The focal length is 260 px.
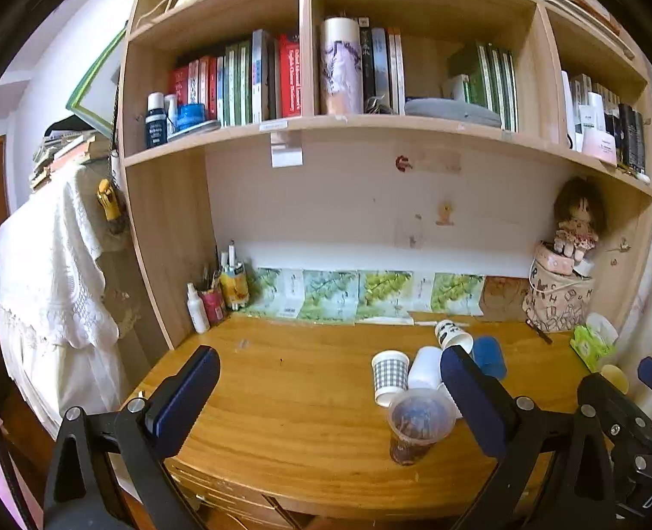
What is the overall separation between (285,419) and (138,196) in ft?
1.701

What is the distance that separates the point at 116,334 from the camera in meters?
0.433

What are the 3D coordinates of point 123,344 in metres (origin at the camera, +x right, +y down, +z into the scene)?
(-0.479, 0.182, 0.464)

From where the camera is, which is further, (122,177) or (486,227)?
(486,227)

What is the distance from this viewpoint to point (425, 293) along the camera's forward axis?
698 mm

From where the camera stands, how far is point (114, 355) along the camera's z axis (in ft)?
1.432

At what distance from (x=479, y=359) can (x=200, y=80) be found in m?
0.825

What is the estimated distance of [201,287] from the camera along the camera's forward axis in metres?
0.639

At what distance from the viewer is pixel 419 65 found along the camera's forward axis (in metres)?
0.466

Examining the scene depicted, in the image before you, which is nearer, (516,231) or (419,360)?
(419,360)

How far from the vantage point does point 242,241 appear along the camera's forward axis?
2.413ft

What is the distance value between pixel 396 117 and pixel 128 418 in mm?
363

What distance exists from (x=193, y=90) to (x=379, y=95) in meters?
0.399

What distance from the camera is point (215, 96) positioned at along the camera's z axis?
0.445 m

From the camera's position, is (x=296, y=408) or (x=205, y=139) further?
(x=296, y=408)

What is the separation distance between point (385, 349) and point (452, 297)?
0.912ft

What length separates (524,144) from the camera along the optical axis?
0.263m

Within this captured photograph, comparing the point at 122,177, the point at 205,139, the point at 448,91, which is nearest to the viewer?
the point at 205,139

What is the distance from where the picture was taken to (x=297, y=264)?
0.734 metres

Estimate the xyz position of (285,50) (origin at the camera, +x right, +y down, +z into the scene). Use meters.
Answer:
(-0.077, -0.406, 0.372)

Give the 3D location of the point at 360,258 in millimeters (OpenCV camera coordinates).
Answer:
(90, -17, 695)

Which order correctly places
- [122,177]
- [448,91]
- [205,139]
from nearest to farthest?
1. [205,139]
2. [122,177]
3. [448,91]

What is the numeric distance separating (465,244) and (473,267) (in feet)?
0.239
